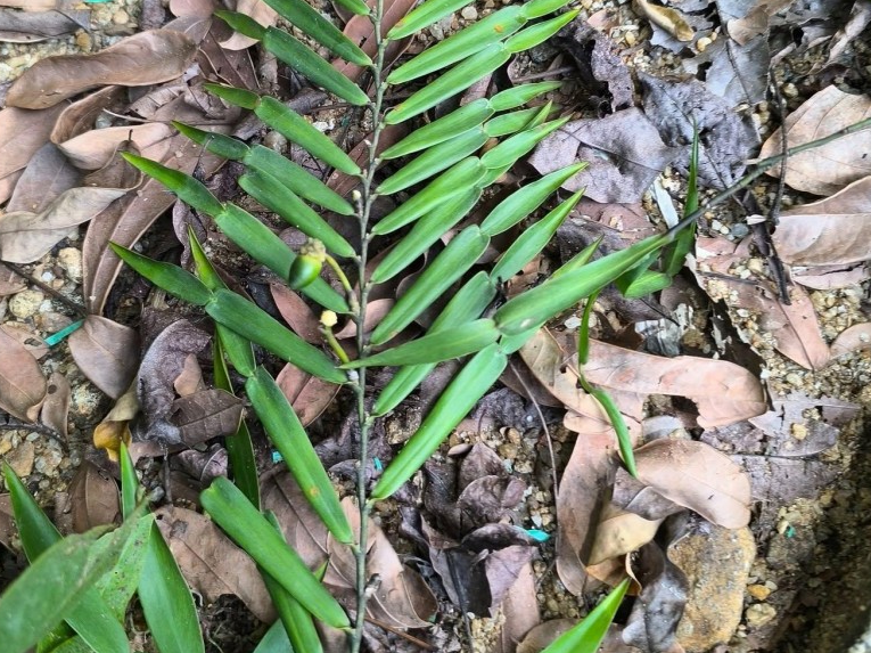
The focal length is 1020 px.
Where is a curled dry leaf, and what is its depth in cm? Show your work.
Pixel: (106, 66)
Opposite edges: (7, 94), (197, 42)
Size in the image = sqrt((197 - 7)^2 + (94 - 42)^2) = 197 px
True size: about 6.7 cm
Depth = focal length * true size / size in the image = 1020 * 6.7 / 197 = 34.7 cm
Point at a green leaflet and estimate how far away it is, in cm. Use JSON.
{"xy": [166, 598], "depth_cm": 28.8}
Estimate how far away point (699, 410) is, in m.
0.32
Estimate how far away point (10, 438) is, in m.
0.33
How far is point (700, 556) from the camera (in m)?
0.30
